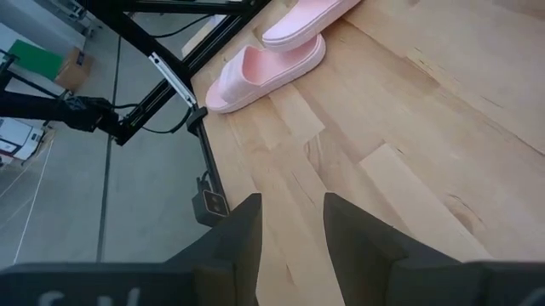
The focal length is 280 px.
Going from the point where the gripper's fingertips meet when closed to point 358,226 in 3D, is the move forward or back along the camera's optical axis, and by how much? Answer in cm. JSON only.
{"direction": "back", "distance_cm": 3.3}

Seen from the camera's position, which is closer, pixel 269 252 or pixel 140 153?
pixel 269 252

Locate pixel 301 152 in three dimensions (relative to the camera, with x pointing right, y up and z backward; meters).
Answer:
(0.049, 0.004, -0.407)

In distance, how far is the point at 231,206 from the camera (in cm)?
44.2

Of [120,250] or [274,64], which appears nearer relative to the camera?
[274,64]

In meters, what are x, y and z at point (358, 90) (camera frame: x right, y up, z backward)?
(0.130, 0.093, -0.396)

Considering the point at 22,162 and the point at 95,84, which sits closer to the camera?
the point at 95,84

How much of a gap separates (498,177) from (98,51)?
260.91 inches

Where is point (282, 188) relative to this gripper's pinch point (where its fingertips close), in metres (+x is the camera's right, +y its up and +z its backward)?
(0.009, -0.029, -0.291)

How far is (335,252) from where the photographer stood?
0.296 ft

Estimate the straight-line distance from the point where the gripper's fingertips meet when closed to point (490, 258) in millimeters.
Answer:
235

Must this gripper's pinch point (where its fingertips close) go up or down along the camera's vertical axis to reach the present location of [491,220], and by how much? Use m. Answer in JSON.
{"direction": "down", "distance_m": 0.041}

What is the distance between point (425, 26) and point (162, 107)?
64.1 cm

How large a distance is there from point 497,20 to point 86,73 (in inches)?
242.23

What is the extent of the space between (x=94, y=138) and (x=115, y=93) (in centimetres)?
75.0

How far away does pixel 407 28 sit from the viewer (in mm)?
394

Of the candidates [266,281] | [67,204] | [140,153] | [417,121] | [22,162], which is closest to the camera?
[417,121]

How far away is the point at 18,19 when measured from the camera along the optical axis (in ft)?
16.18

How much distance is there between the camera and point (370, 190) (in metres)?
0.32

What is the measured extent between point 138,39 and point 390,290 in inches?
27.57

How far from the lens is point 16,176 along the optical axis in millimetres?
4805

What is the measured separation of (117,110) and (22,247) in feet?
12.02

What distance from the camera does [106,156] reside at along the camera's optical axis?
3.00 m

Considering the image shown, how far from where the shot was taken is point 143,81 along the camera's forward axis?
3.40 metres

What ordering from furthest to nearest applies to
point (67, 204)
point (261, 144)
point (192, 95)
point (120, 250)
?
point (67, 204)
point (120, 250)
point (192, 95)
point (261, 144)

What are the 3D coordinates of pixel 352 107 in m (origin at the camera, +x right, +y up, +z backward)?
(0.118, 0.067, -0.389)

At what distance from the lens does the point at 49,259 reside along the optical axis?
269.0 centimetres
